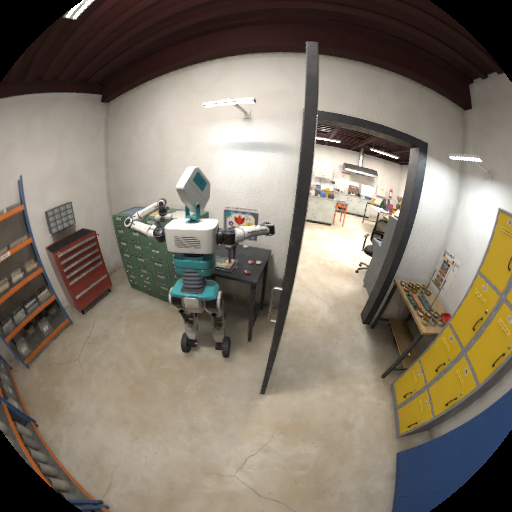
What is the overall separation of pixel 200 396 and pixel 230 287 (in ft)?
4.43

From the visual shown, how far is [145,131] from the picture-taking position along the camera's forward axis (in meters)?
1.63

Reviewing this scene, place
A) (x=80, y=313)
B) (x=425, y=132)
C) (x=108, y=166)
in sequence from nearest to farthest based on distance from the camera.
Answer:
(x=425, y=132) → (x=80, y=313) → (x=108, y=166)

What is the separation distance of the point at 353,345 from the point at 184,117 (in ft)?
10.14

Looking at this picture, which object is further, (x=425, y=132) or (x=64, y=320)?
(x=64, y=320)

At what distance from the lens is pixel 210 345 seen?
1.70 meters

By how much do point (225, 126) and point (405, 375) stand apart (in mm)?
2862

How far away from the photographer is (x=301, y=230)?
0.60 m

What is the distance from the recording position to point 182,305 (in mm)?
1226

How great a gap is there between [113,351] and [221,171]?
7.200 ft

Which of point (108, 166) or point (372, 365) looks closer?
point (372, 365)

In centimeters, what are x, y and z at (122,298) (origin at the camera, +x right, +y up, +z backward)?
(-187.4, -59.6, -210.2)

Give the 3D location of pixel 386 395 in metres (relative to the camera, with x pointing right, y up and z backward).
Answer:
(1.253, -1.340, -1.113)

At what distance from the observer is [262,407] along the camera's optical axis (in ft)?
3.81

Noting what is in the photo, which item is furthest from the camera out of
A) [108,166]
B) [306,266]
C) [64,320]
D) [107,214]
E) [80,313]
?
[306,266]

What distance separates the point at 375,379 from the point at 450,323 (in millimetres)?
957

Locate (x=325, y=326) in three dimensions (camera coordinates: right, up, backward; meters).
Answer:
(0.827, -0.839, -2.004)

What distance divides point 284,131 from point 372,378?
249.0 centimetres

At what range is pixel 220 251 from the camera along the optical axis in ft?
5.91

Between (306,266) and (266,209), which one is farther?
(306,266)

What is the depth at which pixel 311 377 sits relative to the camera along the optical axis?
55.88 inches

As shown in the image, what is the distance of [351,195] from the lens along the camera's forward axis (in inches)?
282.48

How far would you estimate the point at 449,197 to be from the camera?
1.10 meters
